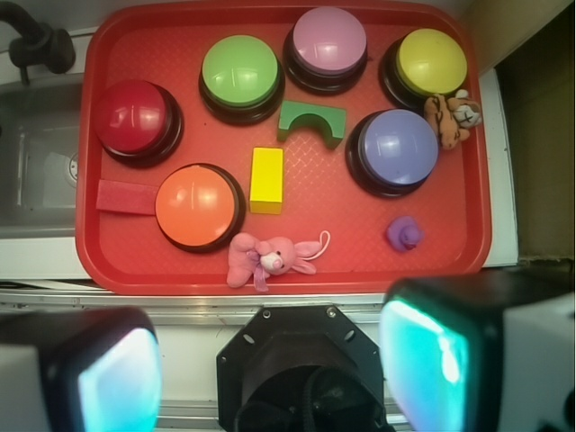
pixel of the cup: Not found
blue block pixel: Not in this picture
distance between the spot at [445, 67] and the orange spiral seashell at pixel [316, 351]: Can't see any orange spiral seashell
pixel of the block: [266, 180]
